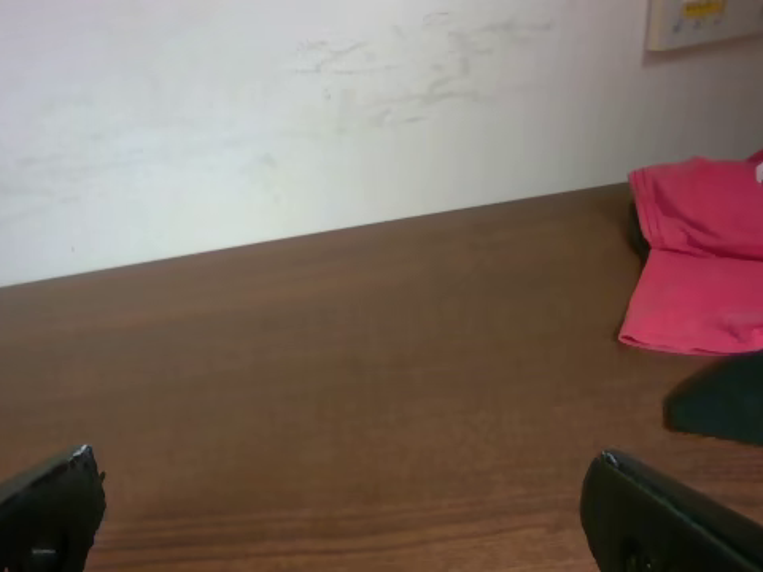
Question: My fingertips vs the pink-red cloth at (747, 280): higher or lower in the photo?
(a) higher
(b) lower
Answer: b

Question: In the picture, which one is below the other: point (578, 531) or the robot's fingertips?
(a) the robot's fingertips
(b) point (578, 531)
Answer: b

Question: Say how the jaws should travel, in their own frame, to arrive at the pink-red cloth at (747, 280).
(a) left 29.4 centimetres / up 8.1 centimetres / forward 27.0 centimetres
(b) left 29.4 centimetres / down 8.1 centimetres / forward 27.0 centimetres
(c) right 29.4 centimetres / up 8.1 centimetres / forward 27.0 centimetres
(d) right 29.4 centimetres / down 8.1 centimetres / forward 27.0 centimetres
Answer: d

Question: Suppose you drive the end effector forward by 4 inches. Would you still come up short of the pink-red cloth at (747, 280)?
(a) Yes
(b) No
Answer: a

